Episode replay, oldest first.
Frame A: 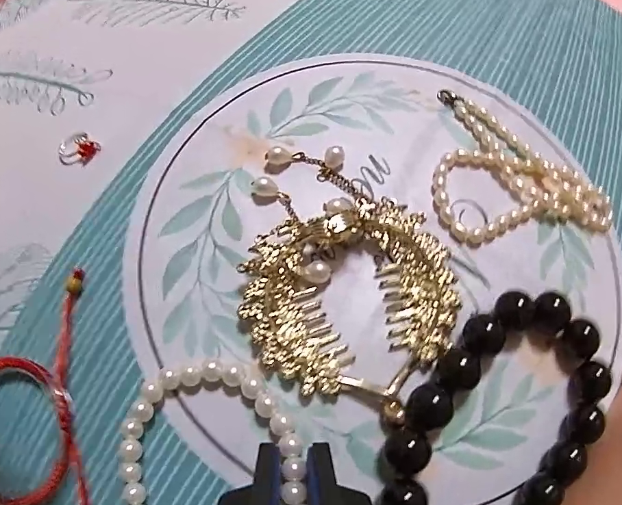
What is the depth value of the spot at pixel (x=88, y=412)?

4.9 inches

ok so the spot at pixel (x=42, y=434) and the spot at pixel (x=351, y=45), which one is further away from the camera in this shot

the spot at pixel (x=351, y=45)

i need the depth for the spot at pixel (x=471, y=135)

6.7 inches

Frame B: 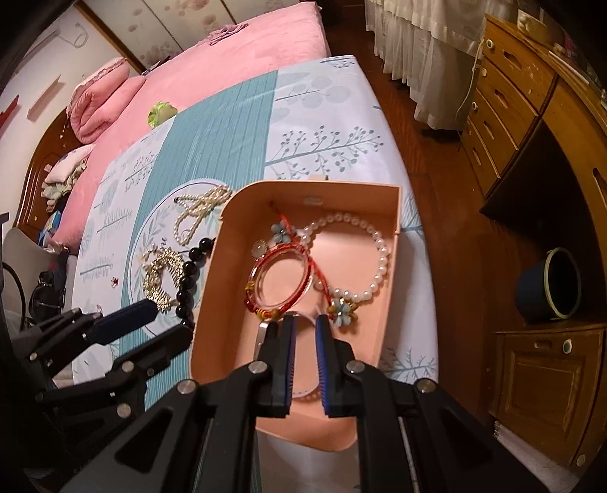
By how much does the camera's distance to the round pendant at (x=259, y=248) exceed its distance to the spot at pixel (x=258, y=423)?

2.8 inches

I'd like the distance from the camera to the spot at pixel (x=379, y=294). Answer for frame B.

6.6 inches

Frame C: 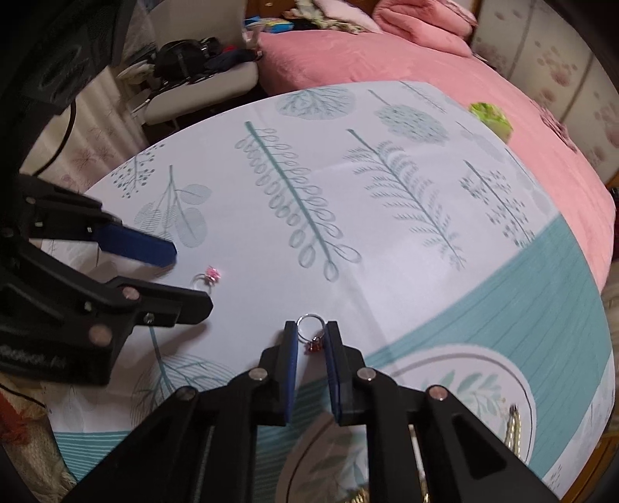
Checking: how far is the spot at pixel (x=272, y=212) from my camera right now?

6.4 inches

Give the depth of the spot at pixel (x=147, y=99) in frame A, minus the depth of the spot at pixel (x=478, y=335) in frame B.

-18.3 inches

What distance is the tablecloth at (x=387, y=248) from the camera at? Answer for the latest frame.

5.9 inches

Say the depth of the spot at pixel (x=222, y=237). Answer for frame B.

6.7 inches

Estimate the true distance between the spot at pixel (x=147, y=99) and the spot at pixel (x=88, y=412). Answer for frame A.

5.6 inches

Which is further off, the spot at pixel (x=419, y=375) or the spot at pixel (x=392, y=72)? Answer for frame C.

the spot at pixel (x=392, y=72)

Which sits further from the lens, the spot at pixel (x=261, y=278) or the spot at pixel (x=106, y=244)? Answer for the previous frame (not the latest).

the spot at pixel (x=106, y=244)

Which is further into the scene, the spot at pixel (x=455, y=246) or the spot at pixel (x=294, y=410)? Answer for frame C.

the spot at pixel (x=455, y=246)

